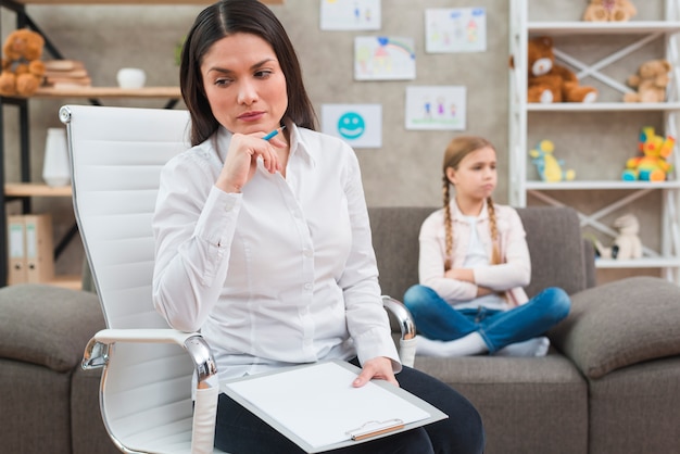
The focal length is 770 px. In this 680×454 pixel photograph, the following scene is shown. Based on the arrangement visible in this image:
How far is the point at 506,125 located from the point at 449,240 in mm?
1825

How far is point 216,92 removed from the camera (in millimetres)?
1324

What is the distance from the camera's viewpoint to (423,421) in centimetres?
112

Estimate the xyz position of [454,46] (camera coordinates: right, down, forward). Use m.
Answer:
(0.60, -0.94, 4.02)

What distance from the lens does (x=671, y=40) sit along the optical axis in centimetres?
390

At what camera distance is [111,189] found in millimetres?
1509

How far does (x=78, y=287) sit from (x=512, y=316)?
7.76 feet

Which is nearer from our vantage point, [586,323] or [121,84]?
[586,323]

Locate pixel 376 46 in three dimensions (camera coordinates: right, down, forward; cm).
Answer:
(19, -94, 402)

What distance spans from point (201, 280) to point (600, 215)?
3220 millimetres

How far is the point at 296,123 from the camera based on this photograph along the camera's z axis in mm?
1493

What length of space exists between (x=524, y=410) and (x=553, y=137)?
237cm

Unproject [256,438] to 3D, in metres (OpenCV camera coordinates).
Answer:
(-0.13, 0.33, 1.20)

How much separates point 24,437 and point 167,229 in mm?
1034

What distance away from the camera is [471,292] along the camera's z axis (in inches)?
93.0

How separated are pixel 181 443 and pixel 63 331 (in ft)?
2.54

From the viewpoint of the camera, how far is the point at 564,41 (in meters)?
4.00

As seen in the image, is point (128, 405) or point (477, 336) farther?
point (477, 336)

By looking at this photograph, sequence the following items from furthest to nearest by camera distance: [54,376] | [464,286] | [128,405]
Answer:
[464,286], [54,376], [128,405]

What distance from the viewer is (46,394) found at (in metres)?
1.99

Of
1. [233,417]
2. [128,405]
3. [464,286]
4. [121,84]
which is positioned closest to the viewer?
[233,417]

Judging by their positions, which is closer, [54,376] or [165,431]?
[165,431]

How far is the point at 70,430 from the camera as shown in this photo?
202cm
